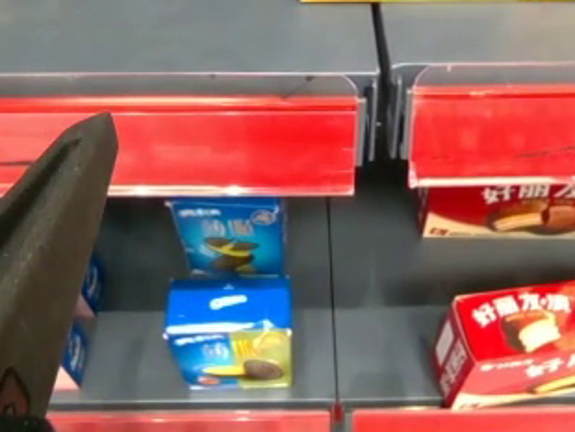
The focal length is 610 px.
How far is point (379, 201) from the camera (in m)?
0.686
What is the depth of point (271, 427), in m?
0.568
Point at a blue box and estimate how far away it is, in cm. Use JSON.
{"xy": [227, 332], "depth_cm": 47.1}
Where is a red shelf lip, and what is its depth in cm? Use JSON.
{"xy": [251, 145], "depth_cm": 22.9}
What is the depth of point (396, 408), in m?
0.557
